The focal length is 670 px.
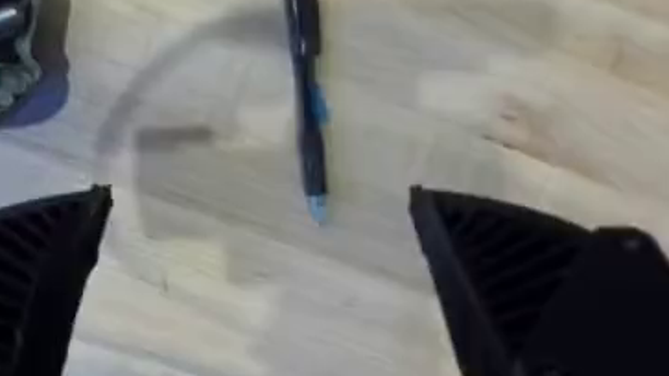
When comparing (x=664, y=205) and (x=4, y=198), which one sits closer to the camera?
(x=4, y=198)

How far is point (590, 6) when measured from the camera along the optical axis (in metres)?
0.374

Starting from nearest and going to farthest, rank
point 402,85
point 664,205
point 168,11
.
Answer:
point 168,11 < point 402,85 < point 664,205

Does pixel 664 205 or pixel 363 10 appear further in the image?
pixel 664 205

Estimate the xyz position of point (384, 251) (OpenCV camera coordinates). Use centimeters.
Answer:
(2.7, 3.5, 38.3)

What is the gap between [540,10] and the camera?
36.9 centimetres

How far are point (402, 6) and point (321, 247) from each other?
13.7 centimetres

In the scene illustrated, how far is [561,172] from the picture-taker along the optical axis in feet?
1.282

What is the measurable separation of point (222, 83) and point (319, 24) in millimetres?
60

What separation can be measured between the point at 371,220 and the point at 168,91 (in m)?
0.131

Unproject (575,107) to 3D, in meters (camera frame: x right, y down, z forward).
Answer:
(0.130, -0.044, 0.384)

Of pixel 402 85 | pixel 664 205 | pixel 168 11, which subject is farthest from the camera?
pixel 664 205

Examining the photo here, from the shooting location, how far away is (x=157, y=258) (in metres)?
0.361

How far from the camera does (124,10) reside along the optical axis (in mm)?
331

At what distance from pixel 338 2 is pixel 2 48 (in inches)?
6.61

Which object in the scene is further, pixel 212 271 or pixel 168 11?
pixel 212 271

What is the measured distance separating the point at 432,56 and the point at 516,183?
0.086m

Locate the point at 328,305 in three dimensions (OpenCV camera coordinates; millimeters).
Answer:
(-4, 65, 384)

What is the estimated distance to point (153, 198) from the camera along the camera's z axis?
35.4 cm

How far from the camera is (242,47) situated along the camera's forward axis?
0.345 meters

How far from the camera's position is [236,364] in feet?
1.254

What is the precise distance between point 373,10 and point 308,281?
5.95 inches

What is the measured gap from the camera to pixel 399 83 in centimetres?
36.4
